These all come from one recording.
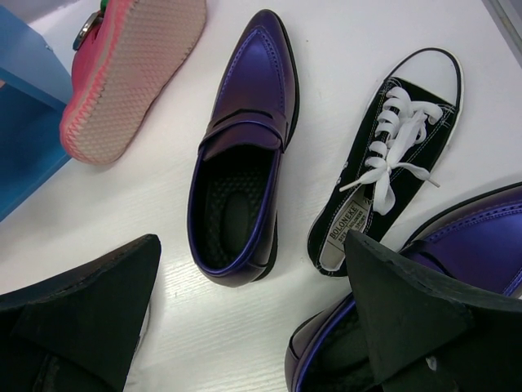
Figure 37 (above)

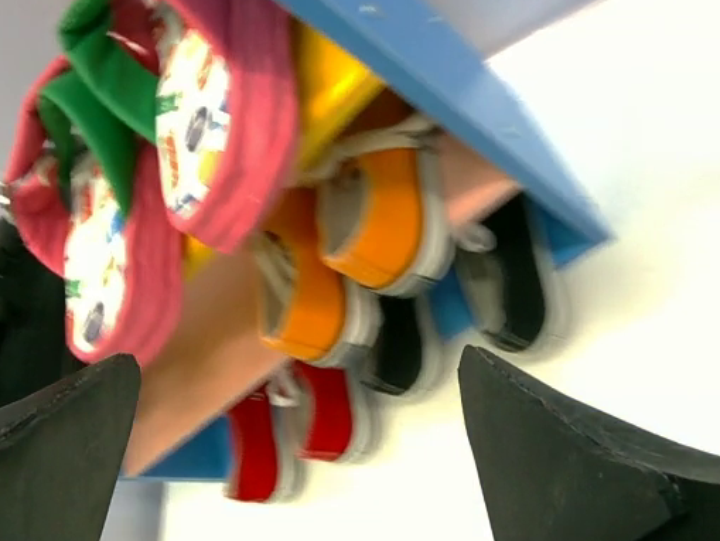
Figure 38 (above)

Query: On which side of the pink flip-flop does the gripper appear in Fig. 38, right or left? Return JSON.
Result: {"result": "right"}
